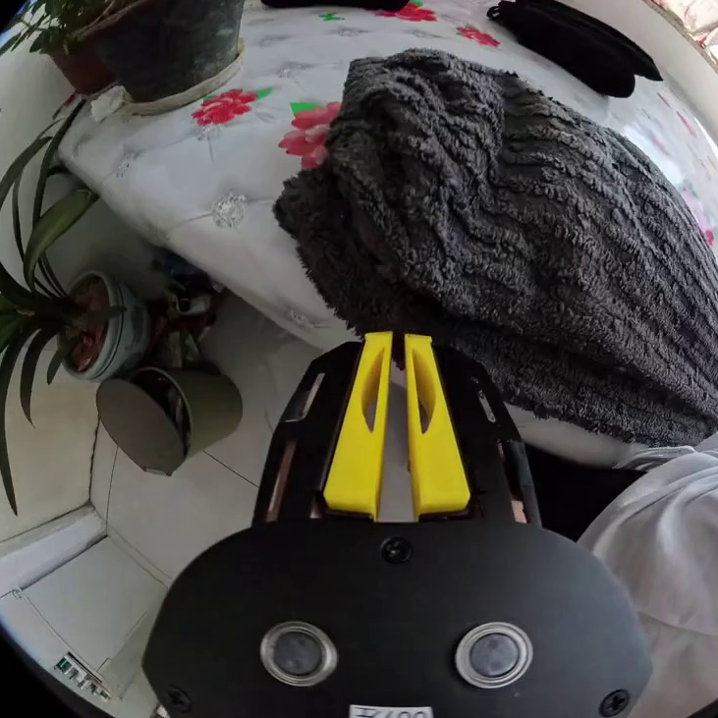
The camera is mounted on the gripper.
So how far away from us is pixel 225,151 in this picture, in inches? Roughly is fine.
The camera is separated from pixel 225,151 by 8 in.

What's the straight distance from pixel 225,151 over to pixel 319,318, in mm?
In the real scene, pixel 225,151 and pixel 319,318 are separated by 188 mm, point to point.

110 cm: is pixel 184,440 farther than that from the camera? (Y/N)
N

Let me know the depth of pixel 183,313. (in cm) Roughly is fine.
Looking through the camera, pixel 183,313 is about 81 cm away.

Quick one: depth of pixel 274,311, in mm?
From the viewpoint of this photo, pixel 274,311 is 233 mm away.

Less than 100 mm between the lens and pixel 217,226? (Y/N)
N

